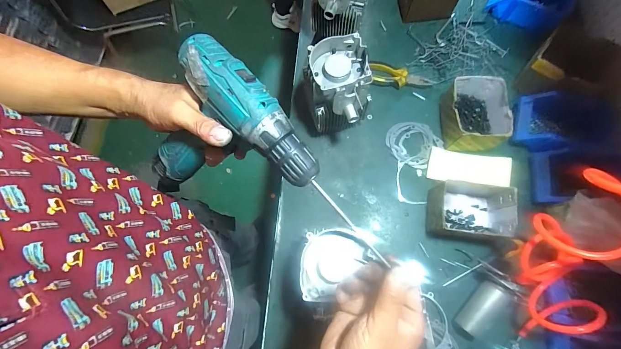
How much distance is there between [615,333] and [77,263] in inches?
32.09

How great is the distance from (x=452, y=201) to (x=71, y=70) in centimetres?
70.0

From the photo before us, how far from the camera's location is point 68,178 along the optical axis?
23.0 cm

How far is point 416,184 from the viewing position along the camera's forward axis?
694 mm

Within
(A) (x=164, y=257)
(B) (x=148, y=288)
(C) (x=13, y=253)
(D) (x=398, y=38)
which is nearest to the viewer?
(C) (x=13, y=253)

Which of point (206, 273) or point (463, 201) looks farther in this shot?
point (463, 201)

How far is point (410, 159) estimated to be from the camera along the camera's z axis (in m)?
0.71

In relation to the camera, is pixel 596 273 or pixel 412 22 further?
pixel 412 22

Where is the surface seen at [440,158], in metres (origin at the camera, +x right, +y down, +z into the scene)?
(0.312, -0.038, 0.704)

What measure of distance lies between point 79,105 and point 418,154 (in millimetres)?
648

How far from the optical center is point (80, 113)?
32.5 cm

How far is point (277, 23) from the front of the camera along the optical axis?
1.67 meters

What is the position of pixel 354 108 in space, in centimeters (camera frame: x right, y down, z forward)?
(8.6, -13.0, 57.8)

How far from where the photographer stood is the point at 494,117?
0.71m

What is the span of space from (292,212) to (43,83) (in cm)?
50.2

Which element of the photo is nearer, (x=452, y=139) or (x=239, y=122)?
(x=239, y=122)

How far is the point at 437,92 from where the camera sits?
0.76 metres

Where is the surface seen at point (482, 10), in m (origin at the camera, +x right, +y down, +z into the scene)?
(0.475, -0.451, 0.813)

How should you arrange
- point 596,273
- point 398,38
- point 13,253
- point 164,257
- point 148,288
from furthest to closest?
1. point 398,38
2. point 596,273
3. point 164,257
4. point 148,288
5. point 13,253

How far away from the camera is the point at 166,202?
34.2 cm

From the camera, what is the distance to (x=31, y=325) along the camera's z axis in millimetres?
157

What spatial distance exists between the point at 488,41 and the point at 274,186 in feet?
3.45

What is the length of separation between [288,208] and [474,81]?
0.52 metres
